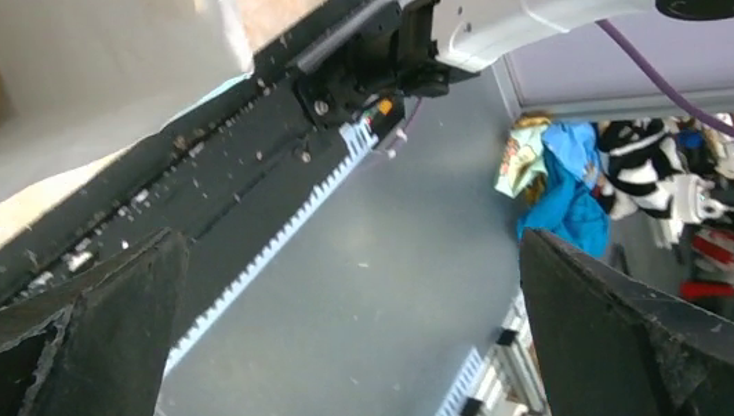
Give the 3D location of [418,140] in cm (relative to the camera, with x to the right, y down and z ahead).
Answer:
(6.3, -8.4, 73.4)

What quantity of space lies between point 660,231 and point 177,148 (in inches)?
51.18

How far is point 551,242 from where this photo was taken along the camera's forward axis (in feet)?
0.42

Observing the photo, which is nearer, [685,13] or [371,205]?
[685,13]

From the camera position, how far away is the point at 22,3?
0.30m

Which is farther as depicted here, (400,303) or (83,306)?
(400,303)

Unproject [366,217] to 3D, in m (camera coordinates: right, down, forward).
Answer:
(-0.001, 0.010, 0.665)

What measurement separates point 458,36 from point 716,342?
433 mm

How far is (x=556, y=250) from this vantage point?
0.12 metres

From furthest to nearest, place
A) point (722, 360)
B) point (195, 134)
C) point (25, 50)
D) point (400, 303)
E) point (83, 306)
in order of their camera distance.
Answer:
point (400, 303) > point (195, 134) > point (25, 50) > point (83, 306) > point (722, 360)

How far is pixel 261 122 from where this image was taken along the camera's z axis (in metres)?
0.55

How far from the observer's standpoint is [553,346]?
0.411 ft

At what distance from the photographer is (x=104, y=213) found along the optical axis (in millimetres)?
445

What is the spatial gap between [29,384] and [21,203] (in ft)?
1.23

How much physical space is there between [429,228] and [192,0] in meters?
0.57

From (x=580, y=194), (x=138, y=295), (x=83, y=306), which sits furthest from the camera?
(x=580, y=194)

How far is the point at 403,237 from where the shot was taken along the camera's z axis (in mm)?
715

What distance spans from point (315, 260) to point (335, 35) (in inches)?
9.30

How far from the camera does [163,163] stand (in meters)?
0.48

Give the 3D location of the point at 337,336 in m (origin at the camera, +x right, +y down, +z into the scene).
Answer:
(-0.032, 0.132, 0.633)

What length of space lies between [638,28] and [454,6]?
41.0cm

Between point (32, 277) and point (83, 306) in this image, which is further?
point (32, 277)

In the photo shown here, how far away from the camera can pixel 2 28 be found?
31.7 centimetres
